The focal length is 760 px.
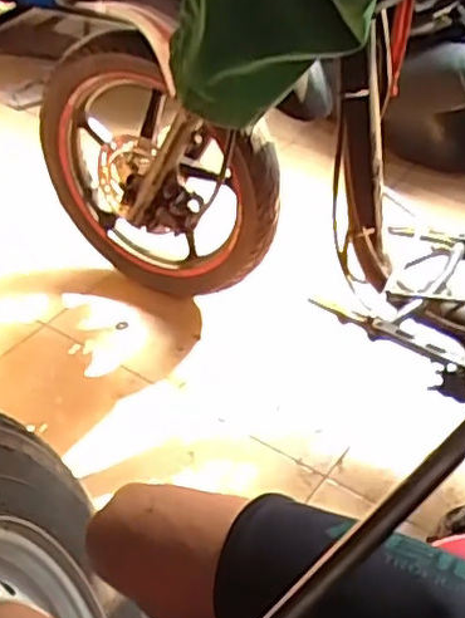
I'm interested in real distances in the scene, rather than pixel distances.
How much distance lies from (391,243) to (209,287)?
336mm

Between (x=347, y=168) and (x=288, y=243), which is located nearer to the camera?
(x=347, y=168)

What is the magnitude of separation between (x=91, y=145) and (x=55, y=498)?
0.802 meters

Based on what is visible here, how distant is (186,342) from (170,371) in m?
0.070

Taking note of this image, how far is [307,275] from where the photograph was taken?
53.96 inches

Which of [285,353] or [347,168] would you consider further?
[285,353]

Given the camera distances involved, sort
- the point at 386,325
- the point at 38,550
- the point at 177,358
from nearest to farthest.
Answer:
the point at 38,550 → the point at 386,325 → the point at 177,358

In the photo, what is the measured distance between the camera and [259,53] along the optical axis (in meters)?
0.665

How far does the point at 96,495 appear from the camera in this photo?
3.607ft

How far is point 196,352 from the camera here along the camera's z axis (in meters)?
1.372

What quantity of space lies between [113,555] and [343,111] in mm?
669

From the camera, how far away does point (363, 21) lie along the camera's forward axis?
642 millimetres

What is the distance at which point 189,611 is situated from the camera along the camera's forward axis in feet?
1.762

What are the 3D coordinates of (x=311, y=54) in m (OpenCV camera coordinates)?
(0.065, -0.212, 0.675)

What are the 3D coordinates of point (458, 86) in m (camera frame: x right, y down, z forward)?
(0.480, -0.470, 1.724)

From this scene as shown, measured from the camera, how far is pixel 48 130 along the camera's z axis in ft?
4.400

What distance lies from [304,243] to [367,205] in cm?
28.6

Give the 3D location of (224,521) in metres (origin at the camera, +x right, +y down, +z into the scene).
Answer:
(-0.006, 0.150, 0.524)

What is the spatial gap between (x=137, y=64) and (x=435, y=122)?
2.763ft

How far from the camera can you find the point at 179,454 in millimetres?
1168

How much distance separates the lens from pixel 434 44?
1.730 m

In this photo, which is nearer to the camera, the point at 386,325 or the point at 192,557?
the point at 192,557

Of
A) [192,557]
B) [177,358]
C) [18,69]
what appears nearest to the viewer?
[192,557]
